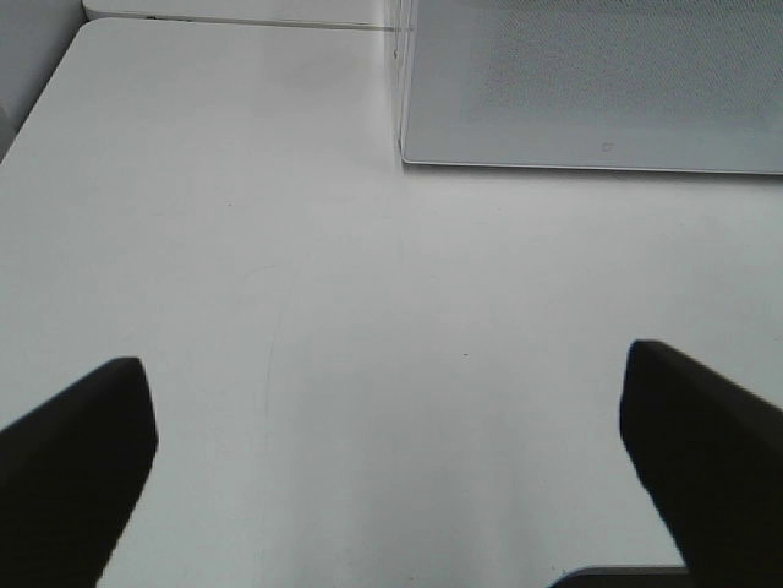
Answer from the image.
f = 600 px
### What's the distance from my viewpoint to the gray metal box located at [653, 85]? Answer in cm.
47.6

